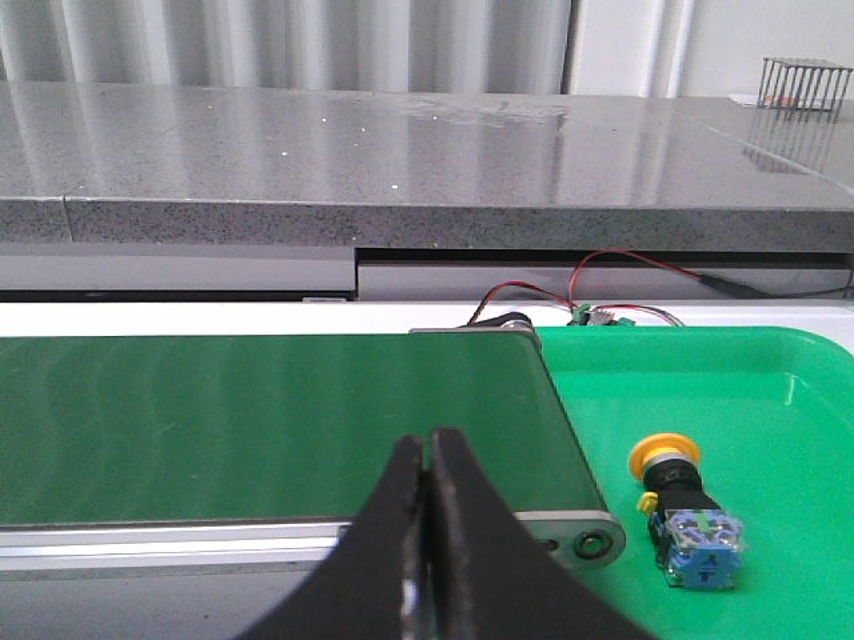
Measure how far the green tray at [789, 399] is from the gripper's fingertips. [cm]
43 cm
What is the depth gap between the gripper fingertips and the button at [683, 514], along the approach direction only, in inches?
7 in
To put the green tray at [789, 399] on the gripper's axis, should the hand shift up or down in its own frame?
down
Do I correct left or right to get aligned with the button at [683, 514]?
right
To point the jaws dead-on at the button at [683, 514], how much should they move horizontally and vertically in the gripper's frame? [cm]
12 cm to the right, then 14 cm down
